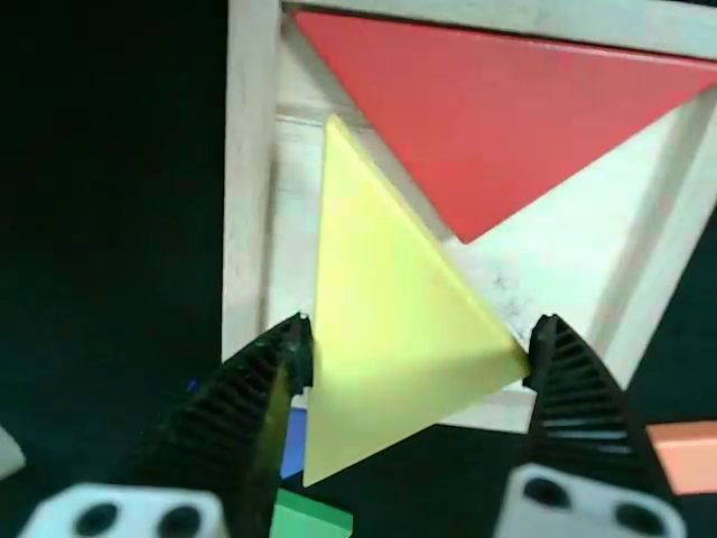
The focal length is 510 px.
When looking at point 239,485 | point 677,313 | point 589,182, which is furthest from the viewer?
point 677,313

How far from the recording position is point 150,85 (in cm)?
12.5

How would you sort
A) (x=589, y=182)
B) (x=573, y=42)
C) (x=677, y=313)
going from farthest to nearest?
(x=677, y=313)
(x=589, y=182)
(x=573, y=42)

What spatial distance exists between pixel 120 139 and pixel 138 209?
0.063 feet

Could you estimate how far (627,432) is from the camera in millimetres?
85

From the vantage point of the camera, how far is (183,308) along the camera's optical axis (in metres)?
0.155

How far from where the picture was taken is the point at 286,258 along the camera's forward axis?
0.147m

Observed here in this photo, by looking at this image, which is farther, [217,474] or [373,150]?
[373,150]

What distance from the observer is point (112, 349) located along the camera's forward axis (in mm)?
162

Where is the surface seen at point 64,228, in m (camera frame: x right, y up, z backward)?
(-0.081, 0.009, -0.143)

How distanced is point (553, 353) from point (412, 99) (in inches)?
2.53

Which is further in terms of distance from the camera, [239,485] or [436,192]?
[436,192]

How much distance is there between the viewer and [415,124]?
120 mm

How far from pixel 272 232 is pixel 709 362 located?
0.148 m

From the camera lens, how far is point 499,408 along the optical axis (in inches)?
6.57

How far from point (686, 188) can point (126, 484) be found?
147mm

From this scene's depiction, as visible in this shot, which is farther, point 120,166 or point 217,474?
point 120,166

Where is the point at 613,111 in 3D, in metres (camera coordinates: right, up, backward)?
(0.061, 0.035, -0.119)

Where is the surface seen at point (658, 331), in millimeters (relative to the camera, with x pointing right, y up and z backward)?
(97, -22, -162)

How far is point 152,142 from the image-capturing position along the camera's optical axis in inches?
5.19

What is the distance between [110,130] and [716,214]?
0.543ft

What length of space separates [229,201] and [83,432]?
0.108 metres

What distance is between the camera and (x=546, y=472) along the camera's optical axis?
0.246 feet
